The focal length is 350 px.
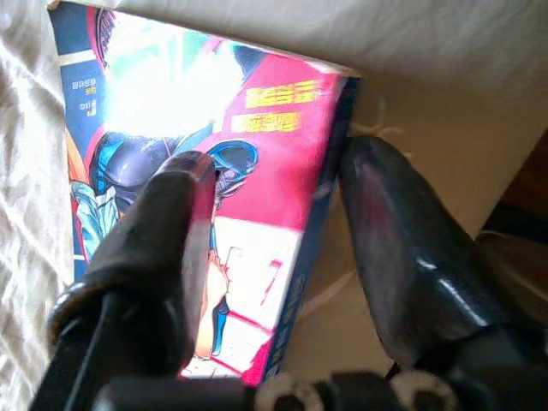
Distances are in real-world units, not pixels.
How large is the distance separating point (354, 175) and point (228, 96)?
5.4cm

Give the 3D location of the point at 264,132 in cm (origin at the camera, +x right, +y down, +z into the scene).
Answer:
(-0.2, -2.2, 10.6)

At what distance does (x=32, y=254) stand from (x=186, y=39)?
0.18 metres

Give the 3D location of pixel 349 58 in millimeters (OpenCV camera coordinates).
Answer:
(23, -43, 101)

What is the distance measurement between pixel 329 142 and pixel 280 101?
20mm

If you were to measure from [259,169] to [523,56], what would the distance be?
76mm

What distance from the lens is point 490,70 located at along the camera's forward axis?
0.288 ft

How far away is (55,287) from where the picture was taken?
8.72 inches

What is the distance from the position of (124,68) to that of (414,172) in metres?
0.12

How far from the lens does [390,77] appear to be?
0.318 ft

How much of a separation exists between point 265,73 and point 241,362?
109mm

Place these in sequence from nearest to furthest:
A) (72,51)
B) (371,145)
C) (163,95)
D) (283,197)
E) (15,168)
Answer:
(371,145), (283,197), (163,95), (72,51), (15,168)

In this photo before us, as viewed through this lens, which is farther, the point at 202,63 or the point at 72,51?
the point at 72,51

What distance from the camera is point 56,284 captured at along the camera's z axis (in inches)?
8.65

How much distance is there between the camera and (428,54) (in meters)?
0.09

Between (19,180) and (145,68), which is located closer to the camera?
(145,68)

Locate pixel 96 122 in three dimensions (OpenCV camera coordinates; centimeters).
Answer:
(-8.0, -3.7, 15.6)

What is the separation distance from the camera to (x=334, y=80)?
91mm

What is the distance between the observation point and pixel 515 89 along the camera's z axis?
87mm

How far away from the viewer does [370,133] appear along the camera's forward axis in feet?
0.34

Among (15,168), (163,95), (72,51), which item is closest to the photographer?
(163,95)

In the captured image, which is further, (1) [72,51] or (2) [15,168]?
(2) [15,168]

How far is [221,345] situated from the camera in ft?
0.47
